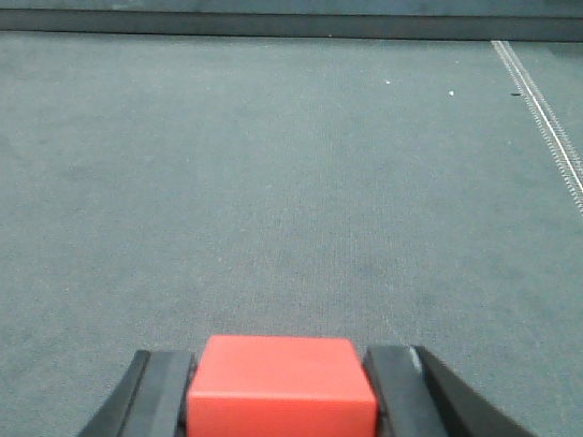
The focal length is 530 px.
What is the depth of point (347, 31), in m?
0.927
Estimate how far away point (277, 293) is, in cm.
47.2
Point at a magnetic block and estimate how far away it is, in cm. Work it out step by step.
Pixel: (281, 407)
Edges: (188, 425), (374, 425)
Size in pixels = 374 − 188 = 186 px
Physical size ≈ 3.1 cm
Distance from the camera = focal length × physical size ÷ size in pixels = 530 × 3.1 ÷ 186 = 8.8 cm
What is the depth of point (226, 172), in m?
0.624
